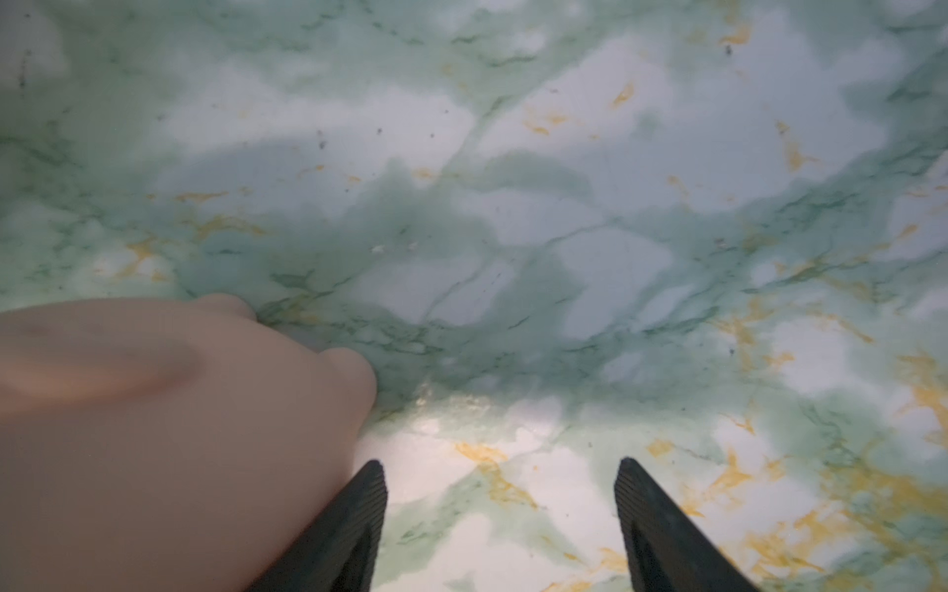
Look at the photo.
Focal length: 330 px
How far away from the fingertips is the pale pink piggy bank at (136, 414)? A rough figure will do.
about 0.08 m
